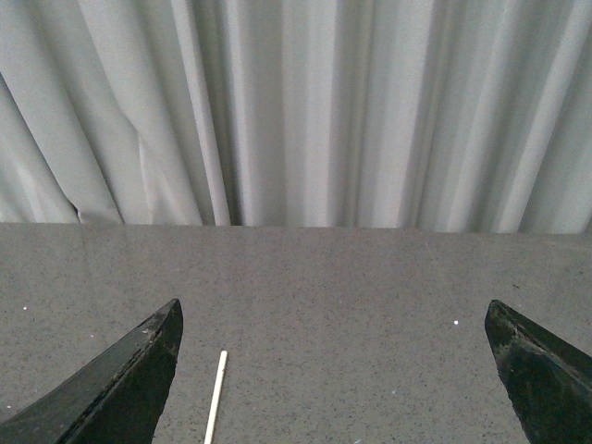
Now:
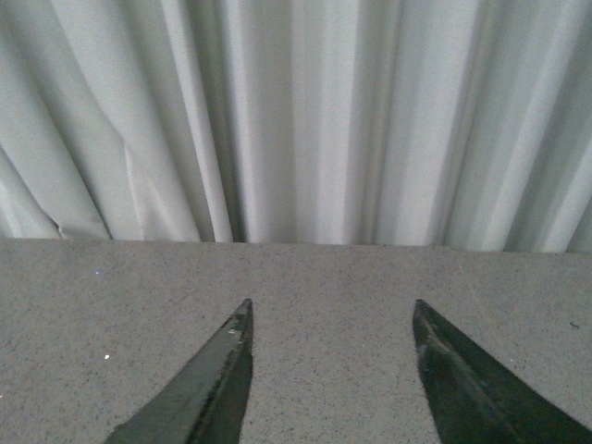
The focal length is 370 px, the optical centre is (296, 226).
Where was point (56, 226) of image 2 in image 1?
[76, 211]
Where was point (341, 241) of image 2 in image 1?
[326, 224]
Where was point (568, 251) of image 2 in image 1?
[519, 230]
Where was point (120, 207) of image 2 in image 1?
[132, 194]
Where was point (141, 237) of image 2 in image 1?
[151, 221]
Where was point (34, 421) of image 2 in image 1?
[73, 356]
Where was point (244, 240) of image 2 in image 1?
[241, 223]
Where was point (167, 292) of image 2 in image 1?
[176, 264]
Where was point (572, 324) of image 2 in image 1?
[514, 285]
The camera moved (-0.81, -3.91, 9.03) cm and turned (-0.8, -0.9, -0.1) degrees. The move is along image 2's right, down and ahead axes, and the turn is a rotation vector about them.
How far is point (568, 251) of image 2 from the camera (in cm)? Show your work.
Match in image 1: (519, 230)
Lens distortion: small
Without the rotation = (519, 230) rotated by (0.8, 0.9, 0.1) degrees = (527, 225)
Disparity in x = 527 − 568 = -41 px
Pixels from centre = 527 − 296 = 231 px
Depth = (focal length × move right − pixels from centre × move ahead) / disparity = (370 × (-0.81) − 231 × 9.03) / (-41) = (-299.7 − 2085.93) / (-41) = -2385.63 / (-41) = 58.2 cm
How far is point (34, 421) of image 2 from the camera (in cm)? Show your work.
Match in image 1: (73, 356)
Lens distortion: small
Without the rotation = (73, 356) rotated by (0.8, 0.9, 0.1) degrees = (82, 349)
Disparity in y = 349 − 421 = -72 px
Pixels from centre = 349 − 226 = 123 px
Depth = (focal length × move down − pixels from centre × move ahead) / disparity = (370 × (-3.91) − 123 × 9.03) / (-72) = (-1446.7 − 1110.69) / (-72) = -2557.39 / (-72) = 35.5 cm
